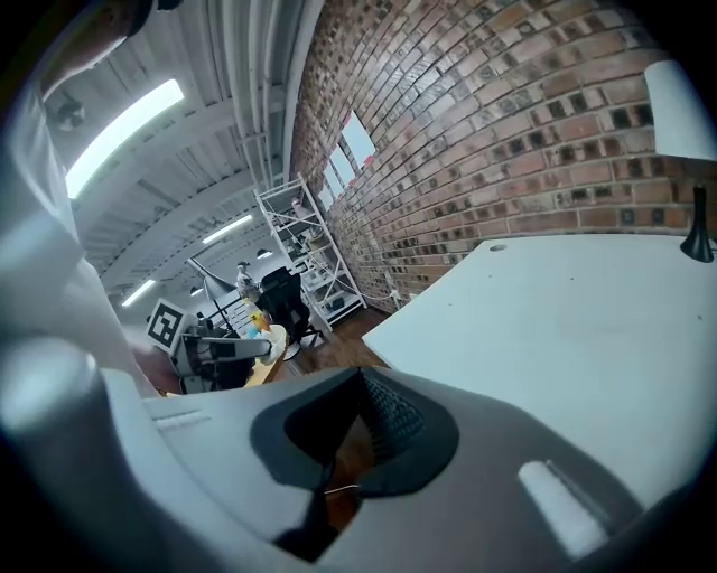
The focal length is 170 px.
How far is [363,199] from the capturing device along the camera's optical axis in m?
1.150

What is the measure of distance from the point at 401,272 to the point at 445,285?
2.660ft

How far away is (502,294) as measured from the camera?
284 mm

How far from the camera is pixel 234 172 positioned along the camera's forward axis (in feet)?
7.639

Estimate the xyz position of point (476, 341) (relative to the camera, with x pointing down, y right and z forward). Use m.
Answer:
(0.090, 0.184, 0.230)

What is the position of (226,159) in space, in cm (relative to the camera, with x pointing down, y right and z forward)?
(-202.0, -214.3, 190.8)

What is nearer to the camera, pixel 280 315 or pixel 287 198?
pixel 280 315

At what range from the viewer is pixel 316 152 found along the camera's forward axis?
131.8cm

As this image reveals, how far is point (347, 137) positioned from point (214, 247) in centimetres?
464.2

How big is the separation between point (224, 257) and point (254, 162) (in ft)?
9.530

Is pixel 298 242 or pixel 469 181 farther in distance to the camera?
pixel 298 242

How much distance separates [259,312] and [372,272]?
44.24 inches

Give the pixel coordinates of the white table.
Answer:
(560, 326)

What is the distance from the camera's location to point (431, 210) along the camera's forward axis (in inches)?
28.83

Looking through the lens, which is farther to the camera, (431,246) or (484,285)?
(431,246)

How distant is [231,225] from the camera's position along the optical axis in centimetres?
310.5

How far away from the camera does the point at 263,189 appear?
9.416ft

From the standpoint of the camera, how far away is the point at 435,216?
2.406ft
